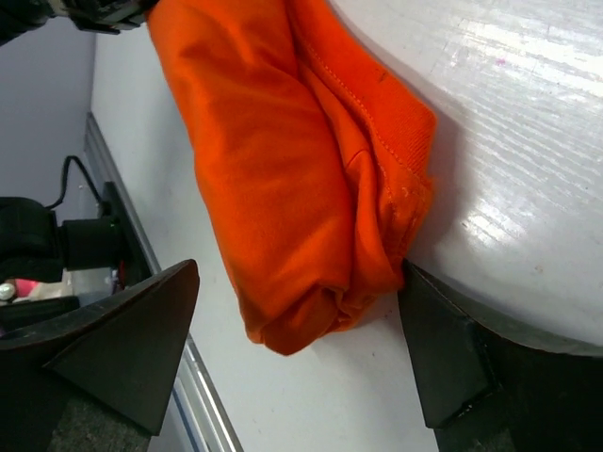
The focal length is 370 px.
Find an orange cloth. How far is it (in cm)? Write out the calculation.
Position in the image: (311, 140)
Edges: (198, 185), (430, 111)
Apparent span = √((430 - 198)² + (185 - 111)²) = 244 px
Real span ≈ 9.5 cm
Distance from the camera = focal length · real span / apparent span = 370 · 9.5 / 244 = 14.4 cm
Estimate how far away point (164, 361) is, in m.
0.12
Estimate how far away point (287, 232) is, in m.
0.14
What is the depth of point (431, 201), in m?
0.14
